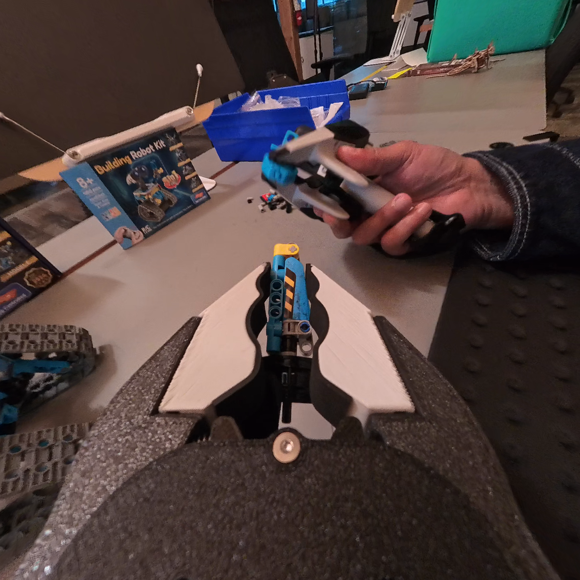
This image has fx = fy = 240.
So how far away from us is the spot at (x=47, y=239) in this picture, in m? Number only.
2.231
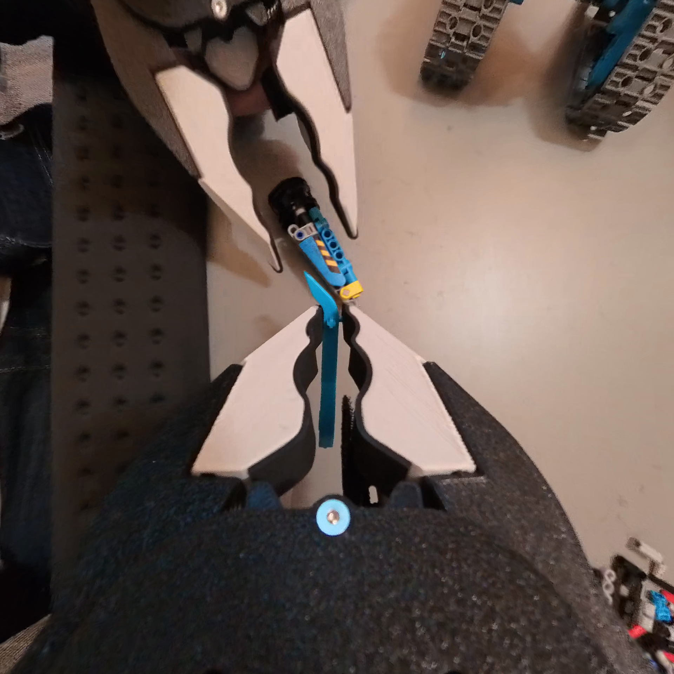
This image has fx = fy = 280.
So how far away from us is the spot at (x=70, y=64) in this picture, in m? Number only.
0.196
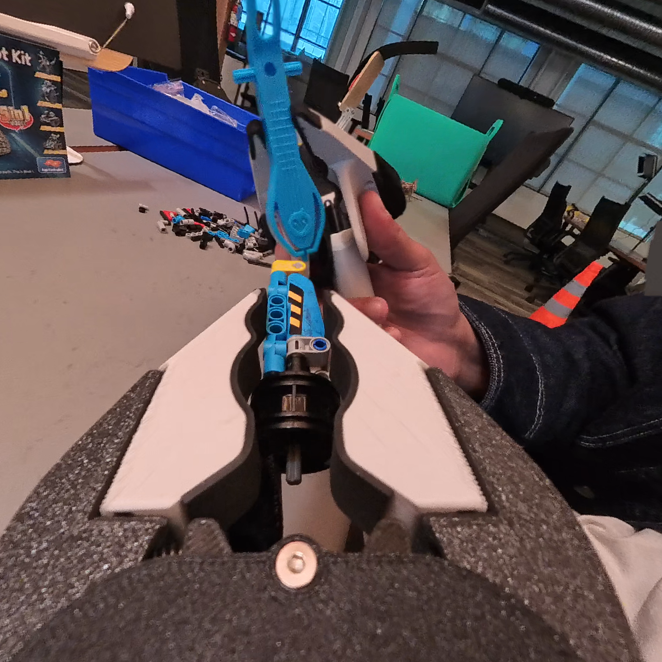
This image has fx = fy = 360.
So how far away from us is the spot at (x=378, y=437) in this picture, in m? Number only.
0.077
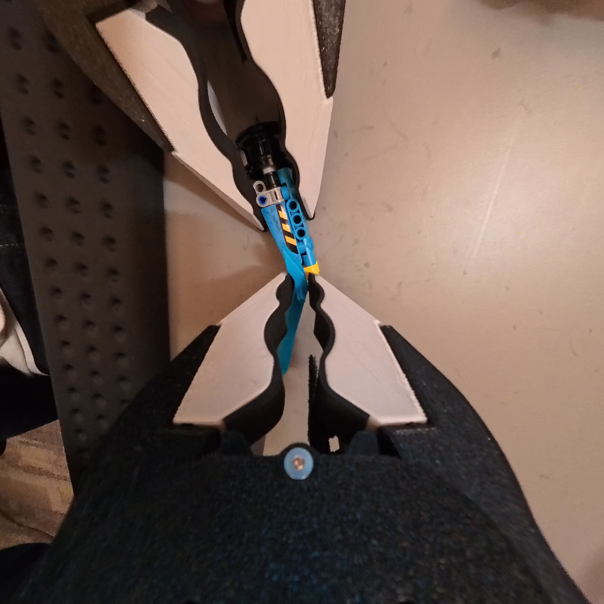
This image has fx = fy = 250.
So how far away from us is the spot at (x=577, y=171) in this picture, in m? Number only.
0.144
